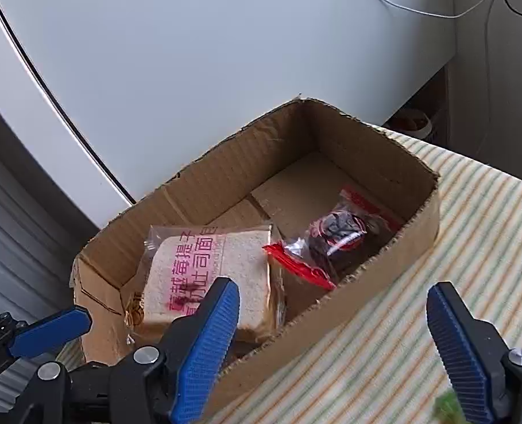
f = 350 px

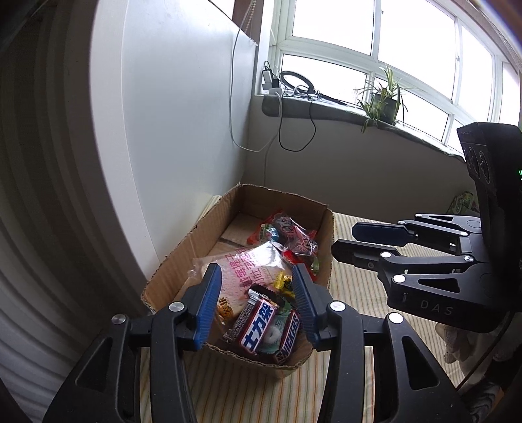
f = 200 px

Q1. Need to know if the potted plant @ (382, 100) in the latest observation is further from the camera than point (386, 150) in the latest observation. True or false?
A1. False.

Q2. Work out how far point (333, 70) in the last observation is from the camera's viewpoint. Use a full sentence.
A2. Measured from the camera, point (333, 70) in the last observation is 1098 mm away.

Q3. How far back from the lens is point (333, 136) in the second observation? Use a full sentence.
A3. Point (333, 136) in the second observation appears at a camera distance of 670 mm.

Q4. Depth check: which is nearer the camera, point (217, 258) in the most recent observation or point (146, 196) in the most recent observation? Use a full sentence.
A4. Weighing point (217, 258) in the most recent observation against point (146, 196) in the most recent observation for camera distance, the nearer is point (146, 196) in the most recent observation.

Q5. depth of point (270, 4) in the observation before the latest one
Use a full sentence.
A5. The camera's distance to point (270, 4) in the observation before the latest one comes out to 314 mm.

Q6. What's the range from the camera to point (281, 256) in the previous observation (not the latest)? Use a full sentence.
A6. The camera's distance to point (281, 256) in the previous observation (not the latest) comes out to 233 mm.

